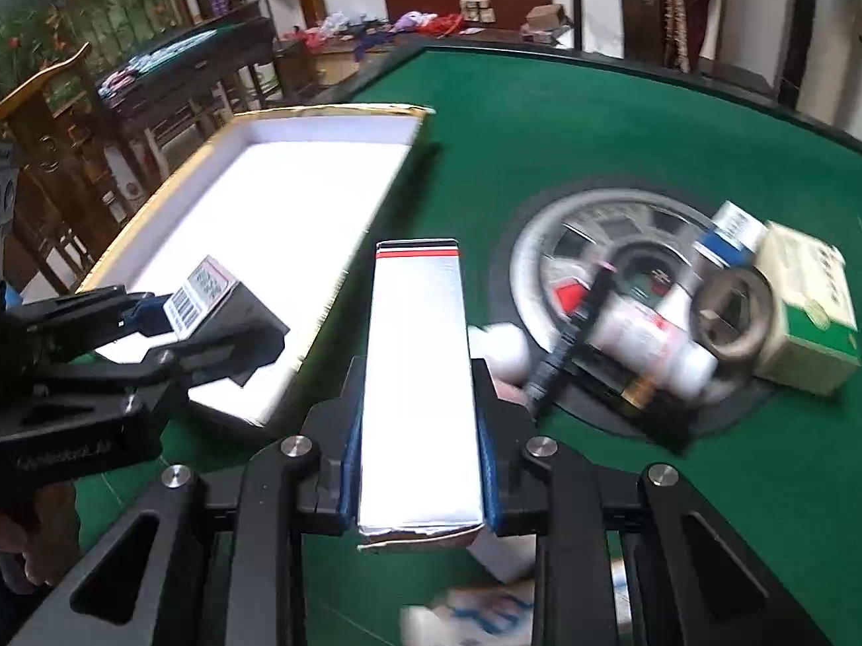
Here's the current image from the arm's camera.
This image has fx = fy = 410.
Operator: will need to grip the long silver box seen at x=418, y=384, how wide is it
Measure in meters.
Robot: 0.025
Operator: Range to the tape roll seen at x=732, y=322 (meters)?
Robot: 0.186
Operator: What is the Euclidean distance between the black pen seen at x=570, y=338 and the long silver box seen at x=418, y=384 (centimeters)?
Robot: 13.9
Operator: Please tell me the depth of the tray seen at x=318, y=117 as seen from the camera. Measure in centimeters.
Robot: 40.3
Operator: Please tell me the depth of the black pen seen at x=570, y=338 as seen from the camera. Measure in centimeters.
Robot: 20.5
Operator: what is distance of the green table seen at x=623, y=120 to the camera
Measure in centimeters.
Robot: 39.8
